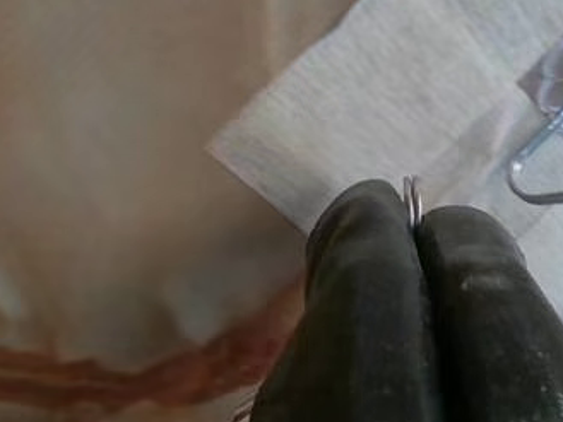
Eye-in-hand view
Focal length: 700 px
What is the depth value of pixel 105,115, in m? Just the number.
0.098
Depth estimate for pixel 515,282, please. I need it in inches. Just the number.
2.8
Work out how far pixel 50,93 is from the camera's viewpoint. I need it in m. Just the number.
0.094
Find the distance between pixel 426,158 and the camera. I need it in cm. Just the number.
12.0
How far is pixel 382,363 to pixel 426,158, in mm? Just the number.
66
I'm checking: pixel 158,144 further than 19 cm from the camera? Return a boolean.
False
